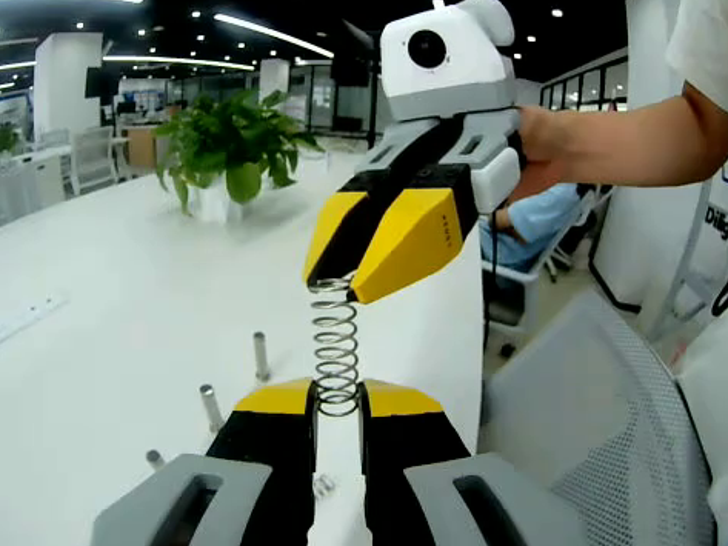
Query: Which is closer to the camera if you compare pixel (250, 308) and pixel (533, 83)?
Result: pixel (250, 308)
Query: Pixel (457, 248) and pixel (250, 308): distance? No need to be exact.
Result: 15 in
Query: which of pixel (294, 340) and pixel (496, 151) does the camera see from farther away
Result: pixel (294, 340)
